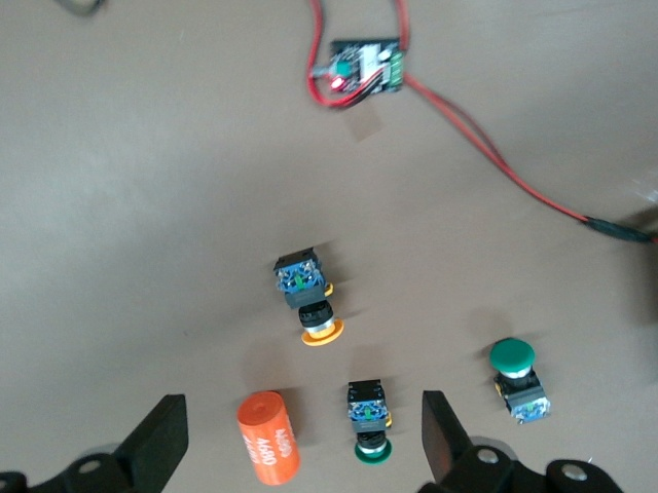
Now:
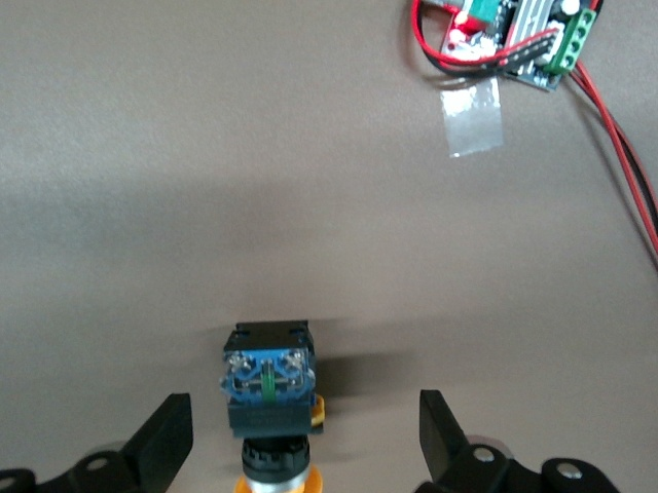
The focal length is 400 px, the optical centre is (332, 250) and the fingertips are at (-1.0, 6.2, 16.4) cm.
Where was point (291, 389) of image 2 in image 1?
[310, 280]
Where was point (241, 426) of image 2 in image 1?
[292, 303]
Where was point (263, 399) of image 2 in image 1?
[298, 288]
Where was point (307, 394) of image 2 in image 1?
[318, 281]
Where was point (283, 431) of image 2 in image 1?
[312, 301]
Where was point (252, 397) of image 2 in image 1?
[293, 289]
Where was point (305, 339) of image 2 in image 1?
[310, 256]
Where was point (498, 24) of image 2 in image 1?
[353, 74]
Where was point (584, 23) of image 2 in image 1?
[398, 58]
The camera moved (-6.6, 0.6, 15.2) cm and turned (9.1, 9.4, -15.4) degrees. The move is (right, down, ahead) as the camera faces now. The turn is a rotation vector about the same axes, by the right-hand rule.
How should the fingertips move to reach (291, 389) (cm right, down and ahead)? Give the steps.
Same point in image 1: (310, 280)
Lens distortion: small
With the camera's turn undone = (310, 280) rotated by (-9.1, -9.4, 15.4) degrees = (226, 330)
Disparity in x = 226 - 291 = -65 px
Pixels from centre = 226 - 332 = -106 px
Depth = (focal length * move right - pixels from centre * move ahead) / disparity = (400 * (-6.6) - (-106) * 15.2) / (-65) = (-2640 - (-1611.2)) / (-65) = -1028.8 / (-65) = 15.8 cm
Right of the camera = (x - centre x) * depth / focal length = (291 - 332) * 15.8 / 400 = -1.6 cm
Down from the camera = (y - centre y) * depth / focal length = (389 - 250) * 15.8 / 400 = 5.5 cm
Offset = (right, down, depth) - fingertips = (-1.6, 5.5, 15.8) - (-1.0, 6.2, 16.4) = (-0.6, -0.7, -0.6) cm
Would the fingertips close on that exact spot? yes
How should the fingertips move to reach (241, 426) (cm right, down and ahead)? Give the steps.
Same point in image 1: (292, 303)
Lens distortion: small
With the camera's turn undone = (292, 303) rotated by (-9.1, -9.4, 15.4) degrees = (200, 349)
Disparity in y = 349 - 426 = -77 px
Pixels from centre = 349 - 250 = 99 px
Depth = (focal length * move down - pixels from centre * move ahead) / disparity = (400 * 0.6 - 99 * 15.2) / (-77) = (240 - 1504.8) / (-77) = -1264.8 / (-77) = 16.4 cm
Right of the camera = (x - centre x) * depth / focal length = (241 - 332) * 16.4 / 400 = -3.7 cm
Down from the camera = (y - centre y) * depth / focal length = (426 - 250) * 16.4 / 400 = 7.2 cm
Offset = (right, down, depth) - fingertips = (-3.7, 7.2, 16.4) - (-1.0, 6.2, 16.4) = (-2.7, 1.0, 0.0) cm
Would the fingertips close on that exact spot? maybe
